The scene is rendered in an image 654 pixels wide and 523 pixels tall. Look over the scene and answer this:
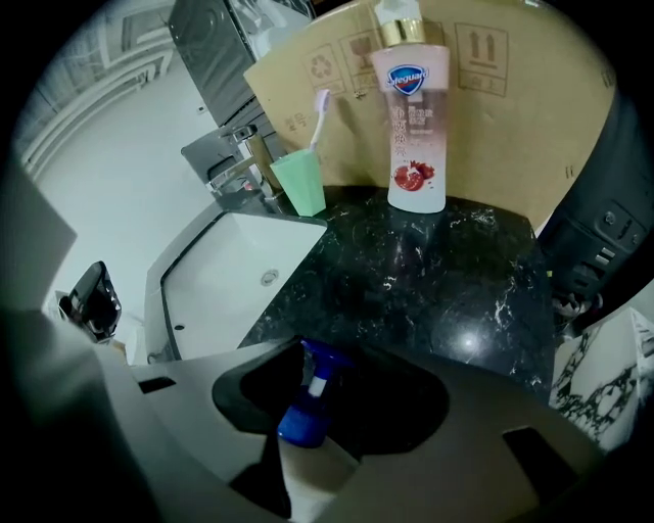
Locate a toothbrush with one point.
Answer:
(321, 107)

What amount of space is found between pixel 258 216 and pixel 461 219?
39.5 cm

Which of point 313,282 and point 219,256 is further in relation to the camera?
point 219,256

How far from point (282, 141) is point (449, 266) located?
0.369m

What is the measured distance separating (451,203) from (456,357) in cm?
19.9

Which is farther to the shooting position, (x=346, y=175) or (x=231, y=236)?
(x=231, y=236)

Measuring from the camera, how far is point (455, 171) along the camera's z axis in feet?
0.503

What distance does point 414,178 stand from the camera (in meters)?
0.151

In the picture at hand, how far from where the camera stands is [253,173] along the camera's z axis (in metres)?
0.300

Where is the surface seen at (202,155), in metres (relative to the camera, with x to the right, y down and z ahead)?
(-1.551, -1.287, 1.339)

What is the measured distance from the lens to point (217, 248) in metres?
0.367

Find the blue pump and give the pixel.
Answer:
(306, 402)

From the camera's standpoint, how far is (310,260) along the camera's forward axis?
18.9 centimetres

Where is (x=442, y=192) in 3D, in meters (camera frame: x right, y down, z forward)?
(0.143, -0.086, 0.159)

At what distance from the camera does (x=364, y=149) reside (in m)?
0.204

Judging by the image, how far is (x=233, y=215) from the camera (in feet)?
1.422

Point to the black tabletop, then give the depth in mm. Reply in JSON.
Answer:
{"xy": [439, 275], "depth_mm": 130}

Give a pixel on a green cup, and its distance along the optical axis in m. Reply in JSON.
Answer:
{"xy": [301, 182], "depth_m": 0.204}

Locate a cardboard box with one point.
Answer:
(510, 102)

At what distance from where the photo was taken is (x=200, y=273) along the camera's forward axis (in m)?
0.312

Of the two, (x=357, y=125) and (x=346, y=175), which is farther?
(x=346, y=175)

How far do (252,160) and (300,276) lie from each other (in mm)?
275

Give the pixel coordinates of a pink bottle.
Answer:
(412,123)
